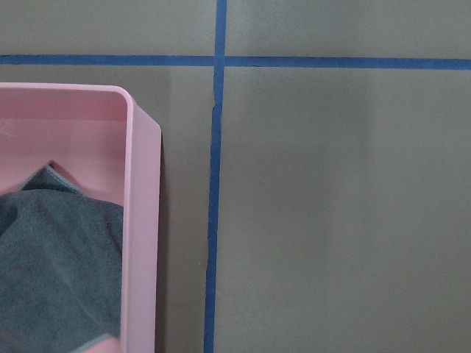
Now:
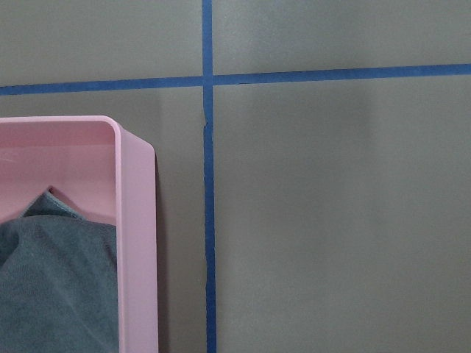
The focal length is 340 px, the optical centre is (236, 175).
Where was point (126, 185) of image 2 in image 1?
[135, 160]
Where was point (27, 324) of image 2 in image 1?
[21, 300]
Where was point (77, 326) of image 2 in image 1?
[73, 305]
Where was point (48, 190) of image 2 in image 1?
[49, 164]
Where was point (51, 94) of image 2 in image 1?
[55, 66]
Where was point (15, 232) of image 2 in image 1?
[14, 205]
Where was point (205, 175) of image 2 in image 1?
[212, 157]
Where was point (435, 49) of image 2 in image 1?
[450, 43]
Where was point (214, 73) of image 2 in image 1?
[226, 53]
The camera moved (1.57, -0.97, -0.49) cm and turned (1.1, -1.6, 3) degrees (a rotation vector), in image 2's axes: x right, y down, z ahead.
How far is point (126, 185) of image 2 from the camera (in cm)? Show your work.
Same point in image 1: (135, 160)
Lens distortion: small
Without the rotation = (135, 160) rotated by (-1.1, 1.6, -3) degrees = (145, 172)
Parallax in x = 145 - 126 = 19 px
Pixels from centre = 145 - 236 = -91 px
Depth = (focal length * move right - pixels from centre * move ahead) / parallax = (340 * 1.57 - (-91) * (-0.49)) / 19 = (533.8 - 44.59) / 19 = 489.21 / 19 = 25.7 cm
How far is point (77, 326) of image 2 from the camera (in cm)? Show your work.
Same point in image 1: (73, 305)
Lens distortion: small
Without the rotation = (73, 305) rotated by (-1.1, 1.6, -3) degrees = (90, 319)
Parallax in x = 90 - 77 = 13 px
Pixels from centre = 90 - 236 = -146 px
Depth = (focal length * move right - pixels from centre * move ahead) / parallax = (340 * 1.57 - (-146) * (-0.49)) / 13 = (533.8 - 71.54) / 13 = 462.26 / 13 = 35.6 cm
